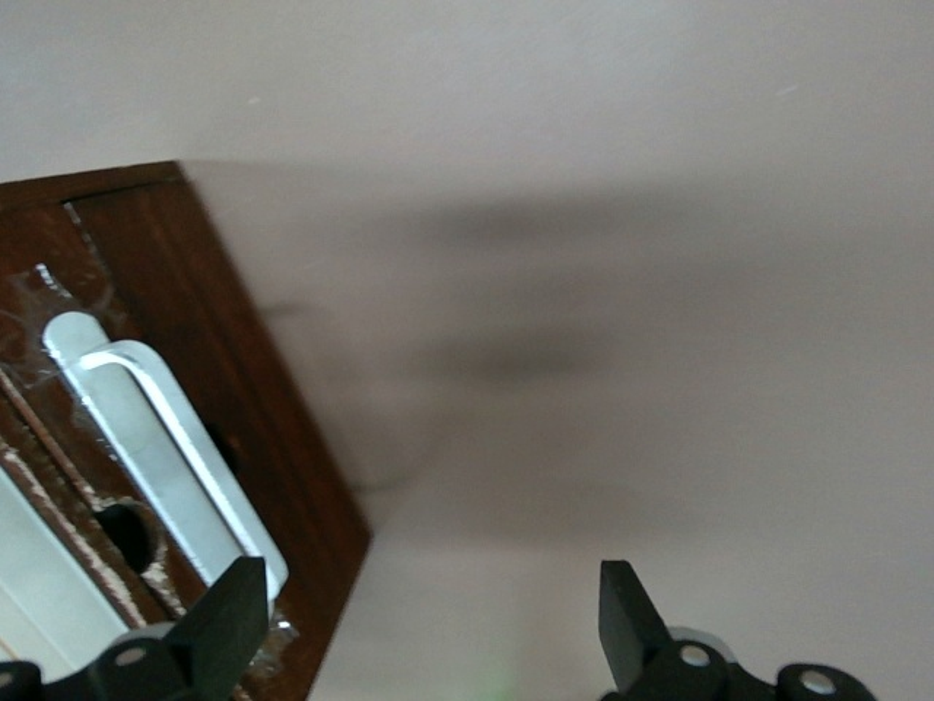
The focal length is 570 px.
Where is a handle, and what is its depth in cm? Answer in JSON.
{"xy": [153, 433], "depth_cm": 31.5}
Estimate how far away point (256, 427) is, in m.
0.409
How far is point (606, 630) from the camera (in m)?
0.140
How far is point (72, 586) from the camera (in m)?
0.270
